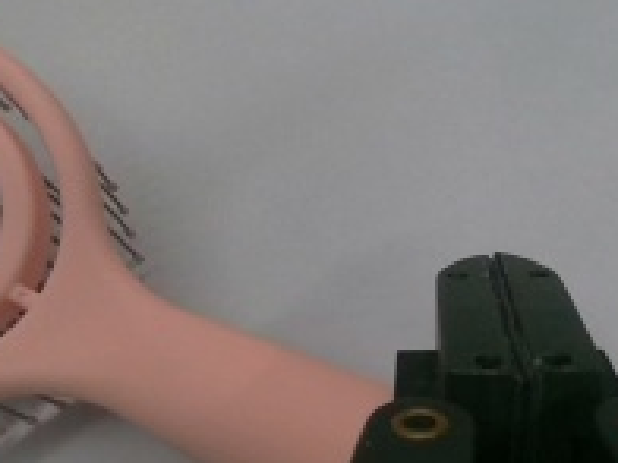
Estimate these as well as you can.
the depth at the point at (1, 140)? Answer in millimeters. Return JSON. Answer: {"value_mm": 118}
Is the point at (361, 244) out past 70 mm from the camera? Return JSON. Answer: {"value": true}
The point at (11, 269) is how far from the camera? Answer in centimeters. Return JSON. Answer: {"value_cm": 12.3}
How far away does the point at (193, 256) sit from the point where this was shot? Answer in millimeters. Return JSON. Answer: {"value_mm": 151}
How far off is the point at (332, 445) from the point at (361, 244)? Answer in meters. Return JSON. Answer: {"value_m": 0.064}
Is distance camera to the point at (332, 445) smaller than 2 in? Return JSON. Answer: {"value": false}
